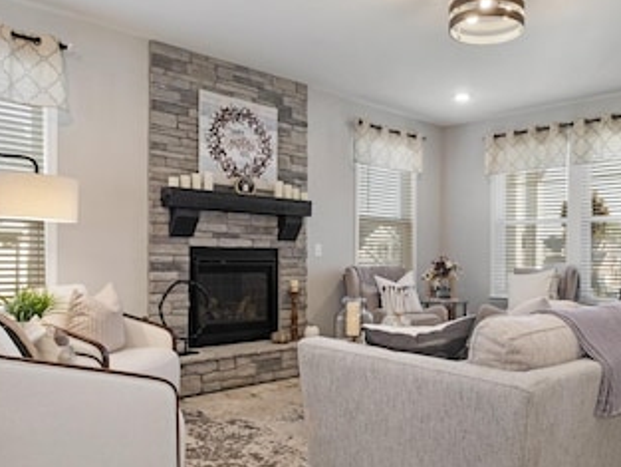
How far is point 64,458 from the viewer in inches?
84.3

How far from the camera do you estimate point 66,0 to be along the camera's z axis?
415cm

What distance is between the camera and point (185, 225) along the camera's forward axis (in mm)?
4792

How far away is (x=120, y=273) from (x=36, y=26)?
1.78 metres

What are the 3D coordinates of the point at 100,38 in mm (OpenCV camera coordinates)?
(-1493, -1418, 4546)

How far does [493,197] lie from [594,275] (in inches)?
59.3

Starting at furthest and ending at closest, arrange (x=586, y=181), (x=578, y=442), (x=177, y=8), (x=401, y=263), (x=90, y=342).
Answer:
1. (x=401, y=263)
2. (x=586, y=181)
3. (x=177, y=8)
4. (x=90, y=342)
5. (x=578, y=442)

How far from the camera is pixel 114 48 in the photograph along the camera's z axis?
460 centimetres

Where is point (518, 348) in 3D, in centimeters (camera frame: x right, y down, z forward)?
(61, 34, 157)

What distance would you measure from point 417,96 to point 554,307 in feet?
13.9

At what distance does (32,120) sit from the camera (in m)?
4.31

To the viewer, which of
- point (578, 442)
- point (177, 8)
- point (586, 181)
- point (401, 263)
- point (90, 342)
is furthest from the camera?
point (401, 263)

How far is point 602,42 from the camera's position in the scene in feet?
13.3

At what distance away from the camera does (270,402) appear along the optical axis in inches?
164

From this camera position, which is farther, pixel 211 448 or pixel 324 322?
pixel 324 322

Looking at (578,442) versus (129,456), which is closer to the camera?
(578,442)

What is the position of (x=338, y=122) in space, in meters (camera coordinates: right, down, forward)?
(0.33, -1.15, 5.96)

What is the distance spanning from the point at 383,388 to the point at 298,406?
2354mm

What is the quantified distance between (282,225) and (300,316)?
875 mm

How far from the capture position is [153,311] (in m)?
4.70

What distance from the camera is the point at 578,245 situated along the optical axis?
5559mm

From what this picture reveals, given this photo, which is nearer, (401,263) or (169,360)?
(169,360)

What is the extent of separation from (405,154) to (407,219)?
2.50ft
